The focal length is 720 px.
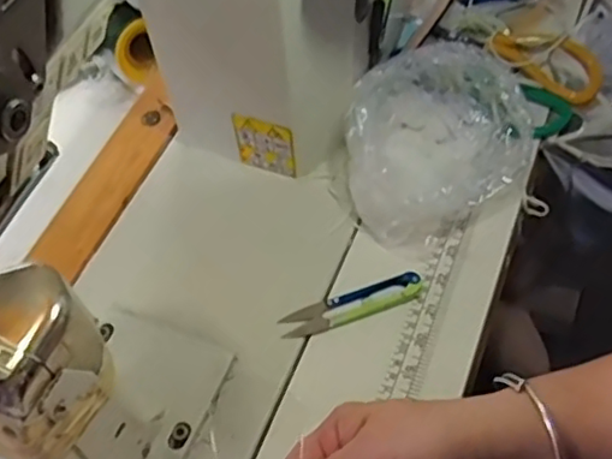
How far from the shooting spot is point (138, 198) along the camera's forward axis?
0.573m

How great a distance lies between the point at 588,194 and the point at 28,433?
0.487 meters

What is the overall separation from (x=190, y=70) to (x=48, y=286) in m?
0.235

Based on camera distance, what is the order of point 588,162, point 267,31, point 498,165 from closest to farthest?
point 267,31 < point 498,165 < point 588,162

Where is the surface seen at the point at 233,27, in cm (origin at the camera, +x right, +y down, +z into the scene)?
(-4.7, -13.2, 47.2)

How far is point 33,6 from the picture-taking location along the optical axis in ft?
0.747

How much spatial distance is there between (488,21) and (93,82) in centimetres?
37.8

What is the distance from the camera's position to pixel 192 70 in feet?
1.715

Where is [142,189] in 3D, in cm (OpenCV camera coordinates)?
(-13.0, -3.2, 58.1)

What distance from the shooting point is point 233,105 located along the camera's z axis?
537mm

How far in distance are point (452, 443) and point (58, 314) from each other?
0.200 metres

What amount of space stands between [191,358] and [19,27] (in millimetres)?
314

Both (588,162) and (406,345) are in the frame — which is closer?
(406,345)

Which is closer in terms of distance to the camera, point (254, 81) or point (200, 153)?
point (254, 81)

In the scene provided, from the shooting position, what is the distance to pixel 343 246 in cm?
55.7

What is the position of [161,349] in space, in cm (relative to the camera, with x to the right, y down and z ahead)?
(-10.0, 8.3, 50.6)

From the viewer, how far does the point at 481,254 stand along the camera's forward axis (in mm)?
530

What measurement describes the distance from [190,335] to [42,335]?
189 millimetres

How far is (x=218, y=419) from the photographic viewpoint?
475mm

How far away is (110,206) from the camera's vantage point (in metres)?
0.581

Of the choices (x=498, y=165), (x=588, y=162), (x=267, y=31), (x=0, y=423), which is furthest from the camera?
(x=588, y=162)

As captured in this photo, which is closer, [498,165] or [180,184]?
[498,165]

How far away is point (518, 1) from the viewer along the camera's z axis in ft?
2.159
